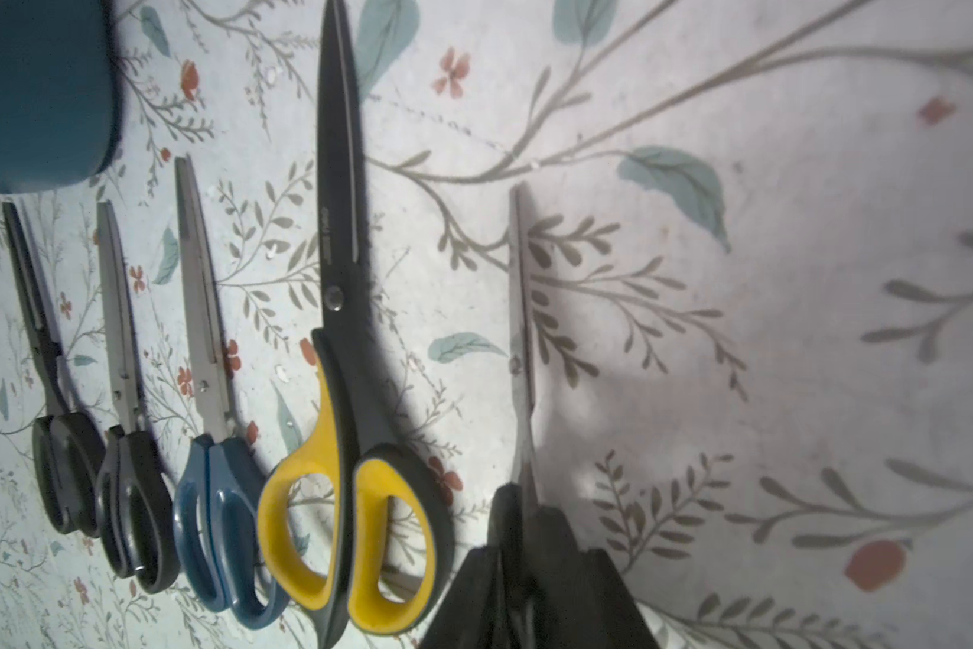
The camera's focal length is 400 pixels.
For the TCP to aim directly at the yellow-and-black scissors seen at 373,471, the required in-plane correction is 4.8 centimetres to the left and 0.7 centimetres up.
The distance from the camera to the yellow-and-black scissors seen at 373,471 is 11.4 centimetres.
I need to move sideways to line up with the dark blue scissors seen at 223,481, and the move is 12.1 centimetres to the left.
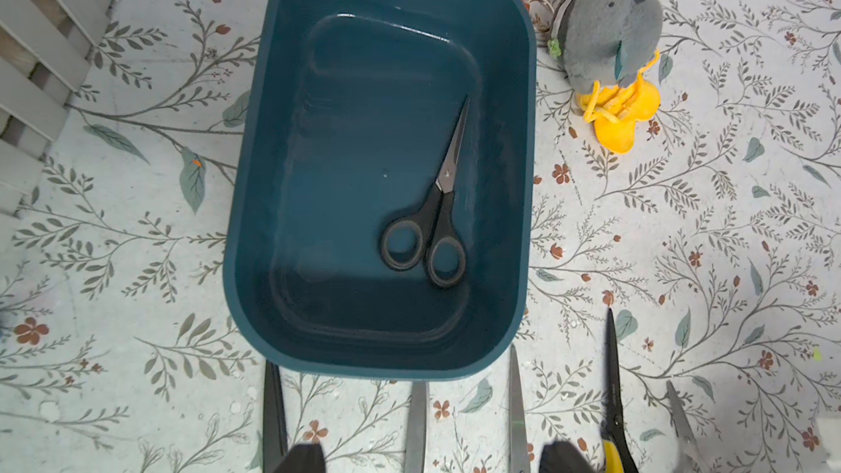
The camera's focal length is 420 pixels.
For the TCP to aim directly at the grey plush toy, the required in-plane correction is 11.0 centimetres to the right and 7.4 centimetres up.
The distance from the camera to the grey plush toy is 29.3 centimetres.
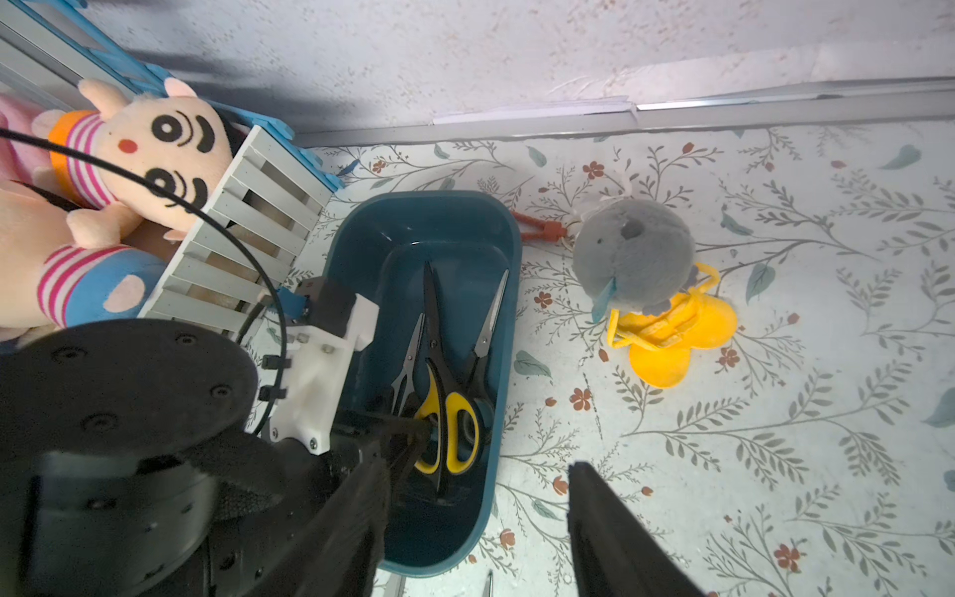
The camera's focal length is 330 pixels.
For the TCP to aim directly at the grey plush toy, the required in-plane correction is 9.9 centimetres to the right and 1.7 centimetres up.
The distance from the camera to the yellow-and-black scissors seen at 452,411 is 26.9 centimetres.
